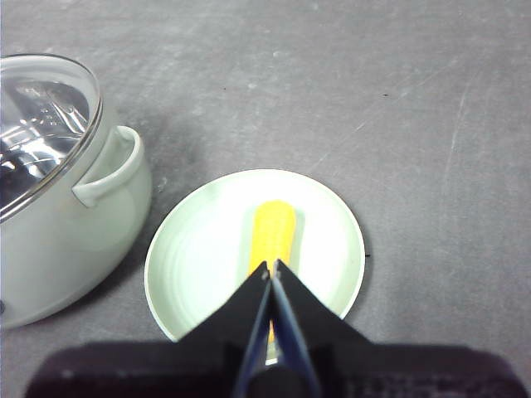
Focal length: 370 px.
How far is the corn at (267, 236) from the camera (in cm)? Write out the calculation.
Actual size ≈ 3.7 cm
Endpoints: (252, 235), (292, 239)
Size in the image = sqrt((292 - 252)^2 + (239 - 235)^2) = 40 px
Depth = focal length * actual size / size in the image = 370 * 3.7 / 40 = 34.2 cm
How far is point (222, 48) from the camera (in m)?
0.619
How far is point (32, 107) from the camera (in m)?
0.402
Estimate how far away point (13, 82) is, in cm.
38.6
